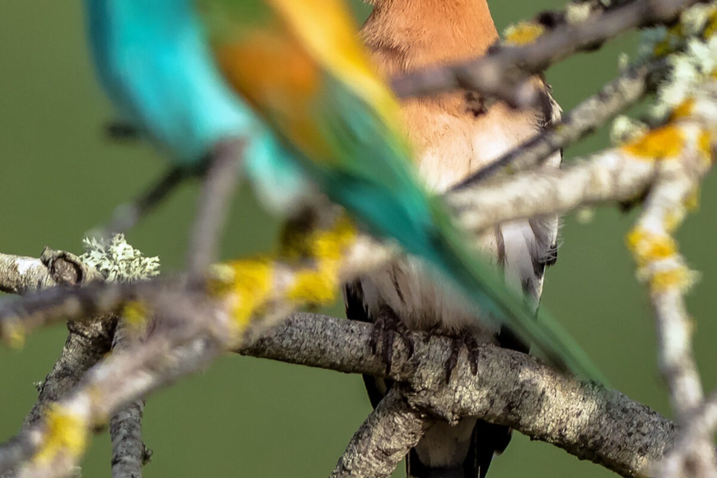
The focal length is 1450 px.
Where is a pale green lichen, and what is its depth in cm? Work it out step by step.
Position in the image: (118, 260)
Edges: (82, 245), (158, 272)
Size in the image = sqrt((158 - 82)**2 + (272 - 245)**2) = 81 px
True size ~ 2.2 cm
Distance from the camera = focal length * true size / size in the image = 1450 * 2.2 / 81 = 39.4 cm
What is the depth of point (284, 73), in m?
0.232
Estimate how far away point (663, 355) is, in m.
0.240
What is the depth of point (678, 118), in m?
0.278
